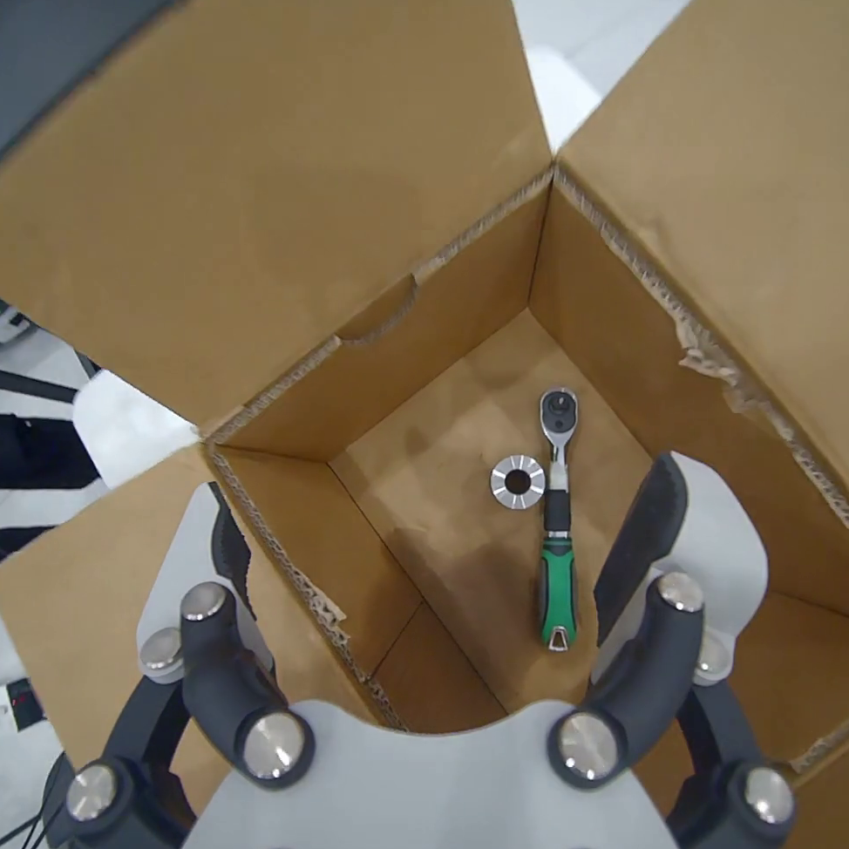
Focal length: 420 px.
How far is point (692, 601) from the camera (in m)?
0.070
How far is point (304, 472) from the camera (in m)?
0.309
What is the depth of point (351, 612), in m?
0.235
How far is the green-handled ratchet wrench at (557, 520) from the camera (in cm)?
31.3
